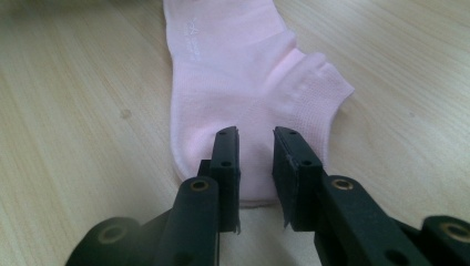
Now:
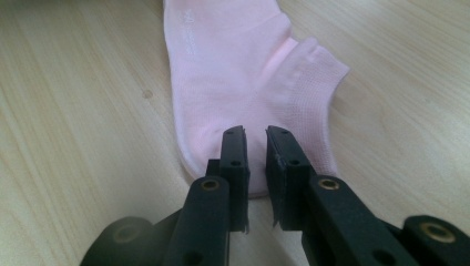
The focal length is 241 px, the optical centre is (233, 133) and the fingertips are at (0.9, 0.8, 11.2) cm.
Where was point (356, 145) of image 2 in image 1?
[342, 163]
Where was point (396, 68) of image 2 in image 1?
[380, 81]
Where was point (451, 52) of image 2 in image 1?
[433, 64]
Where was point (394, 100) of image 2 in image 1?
[379, 114]
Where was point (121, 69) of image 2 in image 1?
[97, 86]
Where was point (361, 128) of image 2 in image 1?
[348, 144]
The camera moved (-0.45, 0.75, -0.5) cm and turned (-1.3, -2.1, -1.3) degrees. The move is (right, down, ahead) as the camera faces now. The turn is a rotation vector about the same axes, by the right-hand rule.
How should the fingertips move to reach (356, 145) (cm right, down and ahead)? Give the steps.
Same point in image 1: (342, 163)
Lens distortion: small
Without the rotation = (342, 163) rotated by (1.3, 2.1, 1.3) degrees = (352, 161)
Shift in y = 161 - 145 = 16 px
Pixels from centre = 161 - 133 = 28 px
Depth = (focal length · move down - pixels from centre · move ahead) / shift = (241 · 0.75 - 28 · (-0.5)) / 16 = (180.75 - (-14)) / 16 = 194.75 / 16 = 12.2 cm
Right of the camera = (x - centre x) · depth / focal length = (356 - 233) · 12.2 / 241 = 6.2 cm
Down from the camera = (y - centre y) · depth / focal length = (145 - 133) · 12.2 / 241 = 0.6 cm
Offset = (right, down, depth) - fingertips = (6.2, 0.6, 12.2) - (0.9, 0.8, 11.2) = (5.3, -0.2, 1.0) cm
Between the fingers? no
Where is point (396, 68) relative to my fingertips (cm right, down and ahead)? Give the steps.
Same point in image 1: (380, 81)
Lens distortion: small
Without the rotation = (380, 81) rotated by (1.3, 2.1, 1.3) degrees = (394, 77)
Shift in y = 77 - 68 = 9 px, too small to triangulate
Estimated depth ≈ 15.5 cm
Right of the camera = (x - centre x) · depth / focal length = (396 - 233) · 15.5 / 241 = 10.5 cm
Down from the camera = (y - centre y) · depth / focal length = (68 - 133) · 15.5 / 241 = -4.2 cm
Offset = (right, down, depth) - fingertips = (10.5, -4.2, 15.5) - (0.9, 0.8, 11.2) = (9.6, -5.0, 4.3) cm
Between the fingers? no
